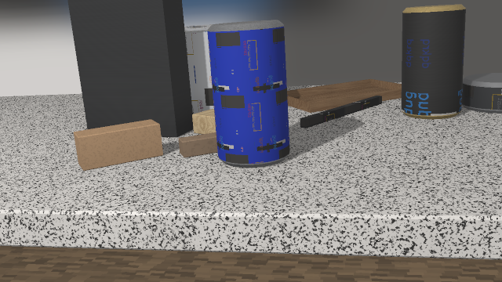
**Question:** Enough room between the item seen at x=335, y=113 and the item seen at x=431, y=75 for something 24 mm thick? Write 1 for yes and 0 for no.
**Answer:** 1

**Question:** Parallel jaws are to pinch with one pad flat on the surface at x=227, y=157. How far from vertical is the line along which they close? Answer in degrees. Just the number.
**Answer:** 89

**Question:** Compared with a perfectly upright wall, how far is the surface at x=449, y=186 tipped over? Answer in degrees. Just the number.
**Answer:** 90

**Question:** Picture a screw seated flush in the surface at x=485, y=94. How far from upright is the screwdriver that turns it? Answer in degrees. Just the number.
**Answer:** 90

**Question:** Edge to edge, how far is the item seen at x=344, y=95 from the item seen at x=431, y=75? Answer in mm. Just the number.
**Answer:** 64

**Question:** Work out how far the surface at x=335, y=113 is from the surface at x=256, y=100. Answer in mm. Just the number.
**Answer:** 200

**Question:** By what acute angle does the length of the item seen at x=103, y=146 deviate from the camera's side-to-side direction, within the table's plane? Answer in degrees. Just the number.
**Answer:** 27

